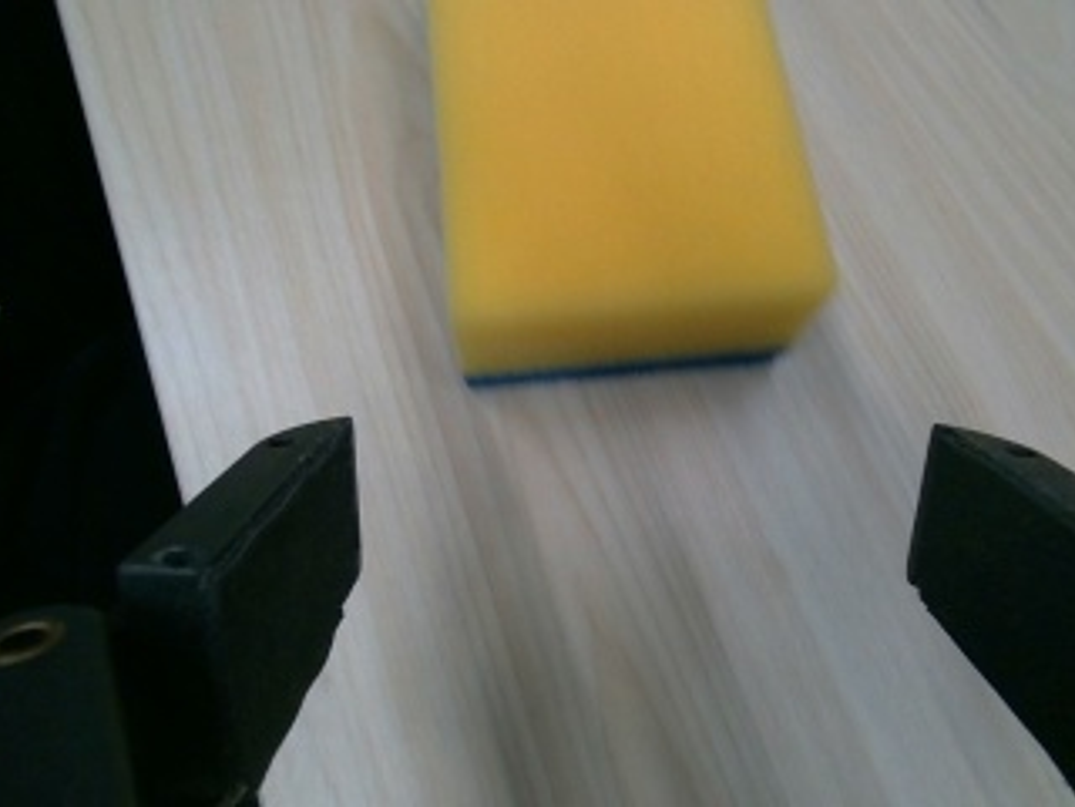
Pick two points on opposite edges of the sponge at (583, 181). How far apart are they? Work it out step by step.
Physical size ≈ 6.9 cm
Edge pixels: (443, 193), (808, 164)
Apparent size = sqrt((808 - 443)^2 + (193 - 164)^2) = 366 px
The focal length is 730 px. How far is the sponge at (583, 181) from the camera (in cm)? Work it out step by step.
Distance = focal length * physical size / apparent size = 730 * 6.9 / 366 = 13.8 cm
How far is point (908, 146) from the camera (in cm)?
18.0
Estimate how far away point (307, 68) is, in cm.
17.9
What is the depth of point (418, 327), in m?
0.160
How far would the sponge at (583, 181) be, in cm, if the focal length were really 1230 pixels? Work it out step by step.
Distance = focal length * physical size / apparent size = 1230 * 6.9 / 366 = 23.2 cm
